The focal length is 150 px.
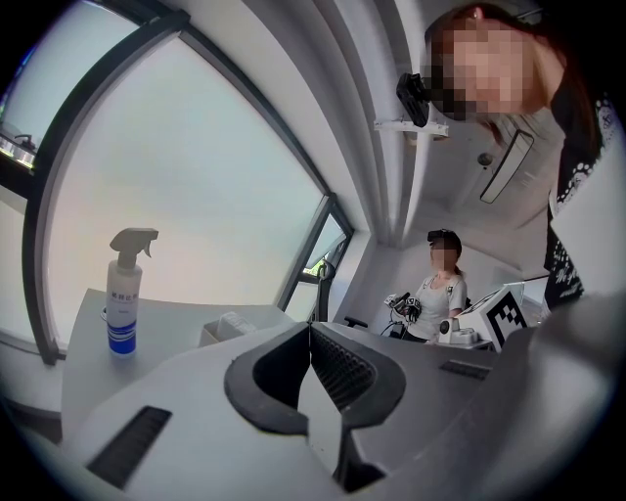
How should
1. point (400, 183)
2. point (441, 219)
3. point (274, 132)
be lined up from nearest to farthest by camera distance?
point (274, 132) < point (400, 183) < point (441, 219)

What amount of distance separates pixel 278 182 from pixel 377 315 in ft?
8.83

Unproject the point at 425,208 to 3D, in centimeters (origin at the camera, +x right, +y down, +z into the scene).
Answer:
(235.7, -88.9, 251.4)

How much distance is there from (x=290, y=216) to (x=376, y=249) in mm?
2218

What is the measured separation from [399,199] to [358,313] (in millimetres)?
2195

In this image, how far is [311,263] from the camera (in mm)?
1832

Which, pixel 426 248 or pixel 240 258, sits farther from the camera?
pixel 426 248

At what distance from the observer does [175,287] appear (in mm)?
614

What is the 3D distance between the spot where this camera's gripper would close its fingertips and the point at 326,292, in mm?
958

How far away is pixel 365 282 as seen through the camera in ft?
8.97

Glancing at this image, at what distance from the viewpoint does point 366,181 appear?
4.178 ft

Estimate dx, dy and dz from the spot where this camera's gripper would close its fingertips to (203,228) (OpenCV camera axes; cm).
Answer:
(-57.2, -17.8, 56.0)

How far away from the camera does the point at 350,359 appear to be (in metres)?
0.06

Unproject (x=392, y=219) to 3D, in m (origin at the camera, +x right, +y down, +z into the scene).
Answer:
(1.036, -0.412, 1.710)

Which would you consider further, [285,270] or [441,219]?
[441,219]

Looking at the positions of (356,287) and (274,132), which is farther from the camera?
(356,287)

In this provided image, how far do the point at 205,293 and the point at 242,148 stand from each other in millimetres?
875

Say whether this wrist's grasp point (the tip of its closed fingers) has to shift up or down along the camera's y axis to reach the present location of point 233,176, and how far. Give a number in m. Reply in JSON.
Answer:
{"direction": "up", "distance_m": 0.466}

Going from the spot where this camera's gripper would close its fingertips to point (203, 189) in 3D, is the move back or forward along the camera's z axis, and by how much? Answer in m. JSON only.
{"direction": "forward", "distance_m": 0.492}

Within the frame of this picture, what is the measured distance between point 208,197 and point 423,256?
3125mm

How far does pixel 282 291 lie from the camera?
1.34m

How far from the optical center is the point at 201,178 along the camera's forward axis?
57.5 cm

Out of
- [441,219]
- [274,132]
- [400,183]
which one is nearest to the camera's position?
[274,132]

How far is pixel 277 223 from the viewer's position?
1077 millimetres

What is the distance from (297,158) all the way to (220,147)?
1.790ft

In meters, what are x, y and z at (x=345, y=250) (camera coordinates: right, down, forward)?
(0.507, -0.030, 2.127)

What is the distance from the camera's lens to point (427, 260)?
2.29m
